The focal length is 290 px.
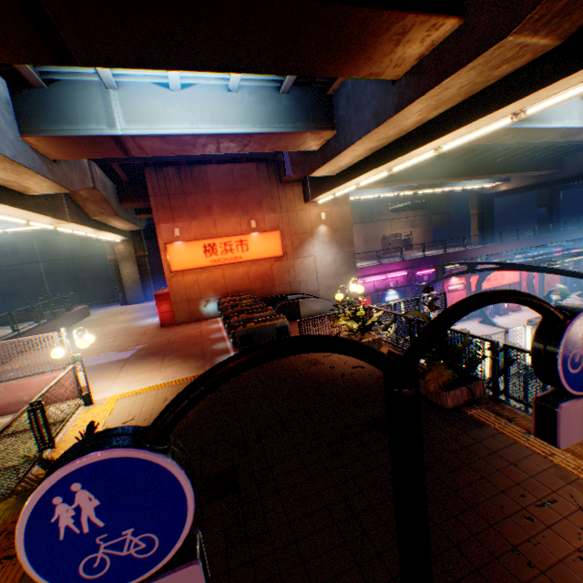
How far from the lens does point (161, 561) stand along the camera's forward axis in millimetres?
1106

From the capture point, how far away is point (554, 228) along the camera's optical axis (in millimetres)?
45531

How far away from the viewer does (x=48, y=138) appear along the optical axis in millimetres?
8336

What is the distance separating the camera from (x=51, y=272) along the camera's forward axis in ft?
117

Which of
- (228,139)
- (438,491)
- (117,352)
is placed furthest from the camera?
(117,352)

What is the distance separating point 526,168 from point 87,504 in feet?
129

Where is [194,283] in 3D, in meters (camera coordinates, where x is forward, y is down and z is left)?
(17.16, -0.46, 5.71)

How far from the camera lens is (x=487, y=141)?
15141mm

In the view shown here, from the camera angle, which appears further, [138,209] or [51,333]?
[138,209]

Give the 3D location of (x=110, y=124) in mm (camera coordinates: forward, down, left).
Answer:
(8617, -4941, 5345)

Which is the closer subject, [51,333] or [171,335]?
[51,333]

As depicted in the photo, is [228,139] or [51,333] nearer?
[51,333]

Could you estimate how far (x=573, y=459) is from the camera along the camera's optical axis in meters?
4.47

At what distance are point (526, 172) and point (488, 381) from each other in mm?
32774

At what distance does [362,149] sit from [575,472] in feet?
33.4

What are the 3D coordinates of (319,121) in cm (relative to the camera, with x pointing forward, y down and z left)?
(1056, -616, -101)

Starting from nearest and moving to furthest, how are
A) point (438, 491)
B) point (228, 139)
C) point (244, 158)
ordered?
point (438, 491)
point (228, 139)
point (244, 158)

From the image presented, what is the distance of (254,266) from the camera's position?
1814cm

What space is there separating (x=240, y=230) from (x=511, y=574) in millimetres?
16871

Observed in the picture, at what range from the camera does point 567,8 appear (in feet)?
15.5

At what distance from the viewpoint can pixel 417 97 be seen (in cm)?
701

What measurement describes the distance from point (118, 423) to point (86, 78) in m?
9.52

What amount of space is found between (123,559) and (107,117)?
10.8m
